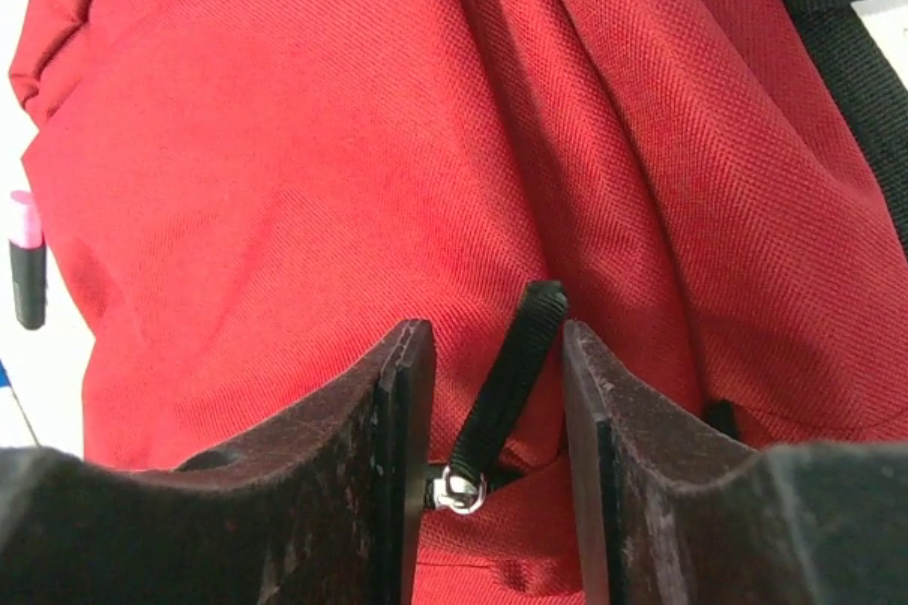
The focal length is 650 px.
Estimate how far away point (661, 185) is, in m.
0.144
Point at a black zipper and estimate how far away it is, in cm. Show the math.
Position in the image: (470, 476)
Edges: (452, 511), (566, 300)
Size in pixels = √((566 - 452)² + (511 - 300)²) = 240 px
Physical size ≈ 5.3 cm
Depth = focal length · physical size / size in pixels = 650 · 5.3 / 240 = 14.4 cm
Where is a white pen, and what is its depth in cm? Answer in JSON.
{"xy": [0, 406], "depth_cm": 55.4}
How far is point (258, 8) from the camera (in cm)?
17.8
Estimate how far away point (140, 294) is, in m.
0.221
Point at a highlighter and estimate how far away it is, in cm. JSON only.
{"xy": [27, 252], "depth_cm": 43.9}
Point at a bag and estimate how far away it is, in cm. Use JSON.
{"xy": [398, 101], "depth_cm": 15.7}
